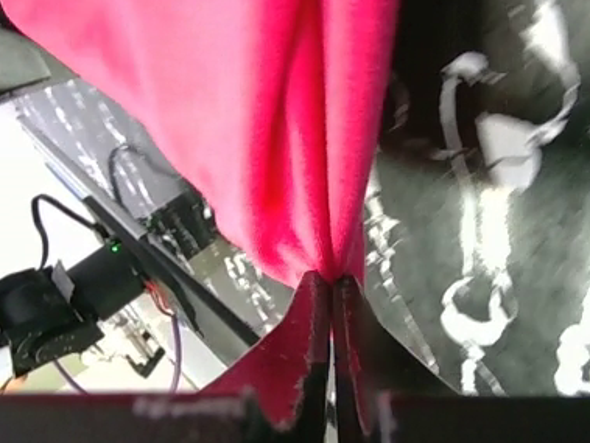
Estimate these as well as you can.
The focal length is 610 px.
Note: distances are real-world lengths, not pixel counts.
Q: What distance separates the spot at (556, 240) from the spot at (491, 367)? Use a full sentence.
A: The spot at (491, 367) lies at a distance from the spot at (556, 240) of about 2.8 inches.
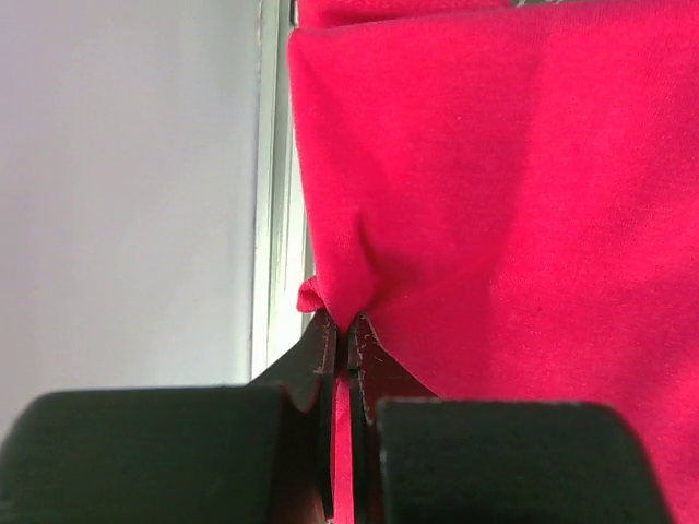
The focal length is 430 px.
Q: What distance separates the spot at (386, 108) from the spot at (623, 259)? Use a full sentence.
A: The spot at (623, 259) lies at a distance from the spot at (386, 108) of about 3.4 inches.
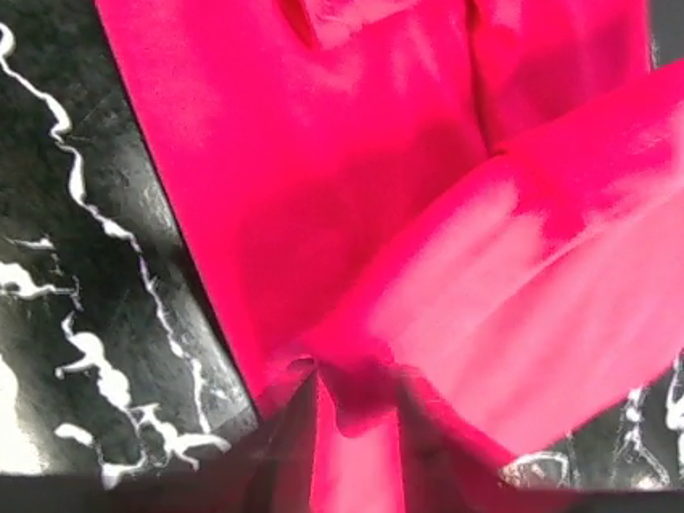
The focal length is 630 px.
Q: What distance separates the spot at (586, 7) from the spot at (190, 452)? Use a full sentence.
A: The spot at (190, 452) lies at a distance from the spot at (586, 7) of about 8.6 inches.
